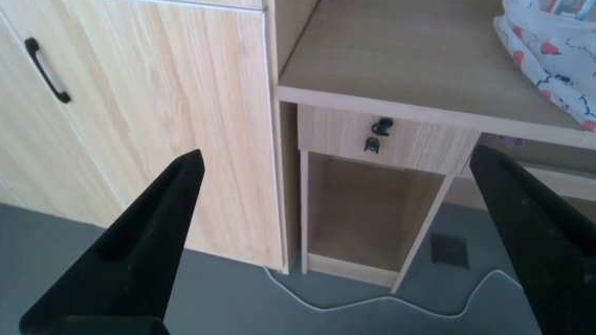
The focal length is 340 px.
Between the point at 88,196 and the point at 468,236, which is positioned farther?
the point at 468,236

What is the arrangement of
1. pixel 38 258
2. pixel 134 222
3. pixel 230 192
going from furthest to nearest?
1. pixel 38 258
2. pixel 230 192
3. pixel 134 222

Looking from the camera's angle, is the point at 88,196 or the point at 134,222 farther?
the point at 88,196

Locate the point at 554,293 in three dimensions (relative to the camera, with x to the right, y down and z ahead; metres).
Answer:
(0.064, 0.032, 0.086)

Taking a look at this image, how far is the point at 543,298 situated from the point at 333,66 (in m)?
0.529

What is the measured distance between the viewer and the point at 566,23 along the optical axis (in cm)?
49.1

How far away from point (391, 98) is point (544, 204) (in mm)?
450

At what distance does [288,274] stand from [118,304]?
1.008 metres

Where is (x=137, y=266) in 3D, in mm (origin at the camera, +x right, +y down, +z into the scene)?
(-38, 24, 83)

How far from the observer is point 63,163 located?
85.0cm

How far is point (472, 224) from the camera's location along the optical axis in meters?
1.149

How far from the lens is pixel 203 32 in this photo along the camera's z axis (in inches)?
19.84

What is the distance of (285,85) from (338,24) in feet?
0.707

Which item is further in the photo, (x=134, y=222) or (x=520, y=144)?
(x=520, y=144)

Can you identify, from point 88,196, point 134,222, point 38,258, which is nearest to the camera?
point 134,222

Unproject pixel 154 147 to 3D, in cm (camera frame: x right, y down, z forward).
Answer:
(-29.4, -4.2, 71.3)

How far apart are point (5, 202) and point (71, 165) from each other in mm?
490

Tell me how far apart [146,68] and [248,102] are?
0.580 ft

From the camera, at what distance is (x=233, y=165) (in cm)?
69.9

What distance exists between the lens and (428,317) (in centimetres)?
97.4

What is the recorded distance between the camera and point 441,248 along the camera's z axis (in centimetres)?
109.8

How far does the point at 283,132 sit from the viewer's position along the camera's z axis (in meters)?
0.633

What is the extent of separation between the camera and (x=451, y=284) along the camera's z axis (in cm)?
103.1
